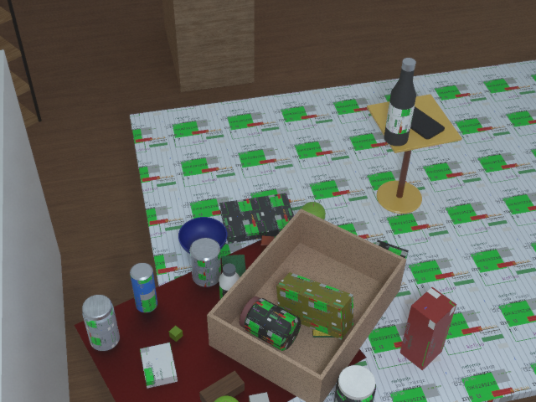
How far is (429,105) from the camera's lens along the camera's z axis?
6.649 ft

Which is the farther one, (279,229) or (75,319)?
(75,319)

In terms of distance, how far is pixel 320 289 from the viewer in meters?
1.792

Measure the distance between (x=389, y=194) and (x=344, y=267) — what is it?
0.300 metres

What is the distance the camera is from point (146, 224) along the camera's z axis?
2928mm

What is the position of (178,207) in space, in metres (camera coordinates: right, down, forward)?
(-0.247, 0.017, 2.142)

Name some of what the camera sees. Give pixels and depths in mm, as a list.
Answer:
- jar (100, 322): 1729 mm
- bottle (401, 106): 1824 mm

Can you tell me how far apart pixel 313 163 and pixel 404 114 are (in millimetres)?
483

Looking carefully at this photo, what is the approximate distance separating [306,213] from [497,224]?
55.0cm

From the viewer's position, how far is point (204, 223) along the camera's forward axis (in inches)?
81.33

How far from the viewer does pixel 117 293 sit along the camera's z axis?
8.849 feet

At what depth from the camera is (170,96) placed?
346.9 centimetres

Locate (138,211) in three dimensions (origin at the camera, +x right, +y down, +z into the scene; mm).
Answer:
(-497, 40, 2973)

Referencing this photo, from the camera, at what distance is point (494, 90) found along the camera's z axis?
2528mm

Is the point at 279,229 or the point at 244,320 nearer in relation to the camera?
the point at 244,320

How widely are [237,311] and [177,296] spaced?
0.542 ft

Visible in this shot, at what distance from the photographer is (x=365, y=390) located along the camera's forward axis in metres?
1.608
